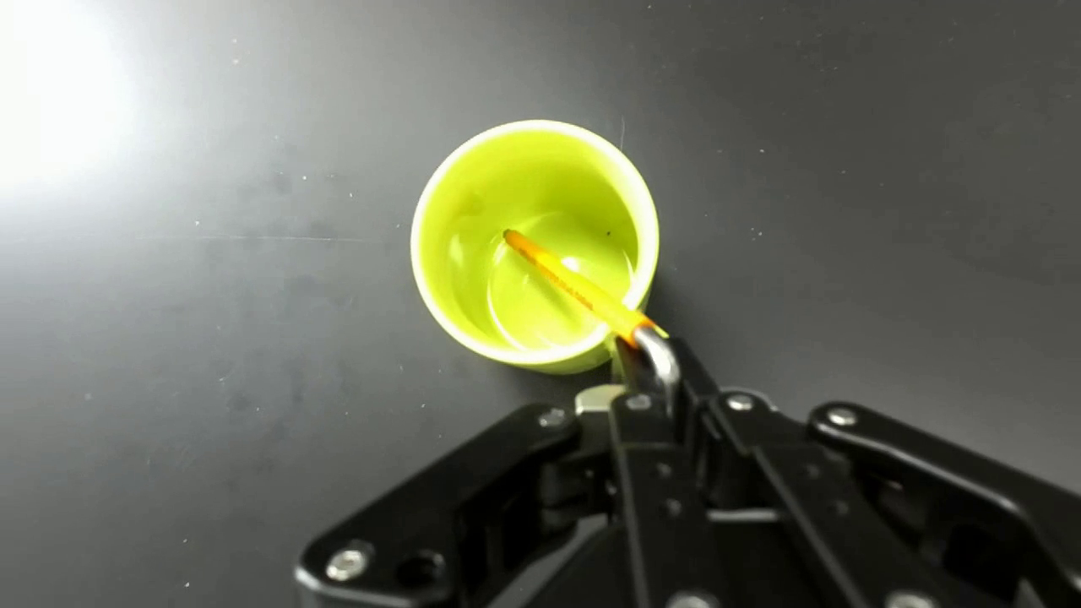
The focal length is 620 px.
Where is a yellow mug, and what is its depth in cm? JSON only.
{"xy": [541, 160], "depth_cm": 23.9}
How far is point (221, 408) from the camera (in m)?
0.321
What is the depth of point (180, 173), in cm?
34.3
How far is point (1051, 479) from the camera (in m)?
0.264
